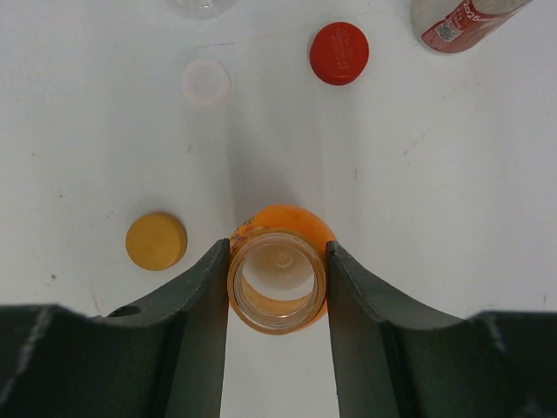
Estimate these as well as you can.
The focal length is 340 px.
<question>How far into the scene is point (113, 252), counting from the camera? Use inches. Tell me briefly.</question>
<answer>Point (113, 252) is at a depth of 9.4 inches.</answer>
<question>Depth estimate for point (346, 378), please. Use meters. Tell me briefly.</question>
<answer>The camera sees point (346, 378) at a depth of 0.101 meters.</answer>
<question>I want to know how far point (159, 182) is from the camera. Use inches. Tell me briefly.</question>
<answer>In camera coordinates, point (159, 182) has a depth of 9.4 inches.</answer>
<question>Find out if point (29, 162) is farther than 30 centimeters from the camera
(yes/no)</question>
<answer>no</answer>
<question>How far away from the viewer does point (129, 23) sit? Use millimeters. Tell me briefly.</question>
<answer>The range from the camera to point (129, 23) is 233 millimeters.</answer>
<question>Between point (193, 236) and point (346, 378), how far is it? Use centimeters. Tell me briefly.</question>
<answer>The segment joining point (346, 378) and point (193, 236) has a length of 16.6 centimeters.</answer>
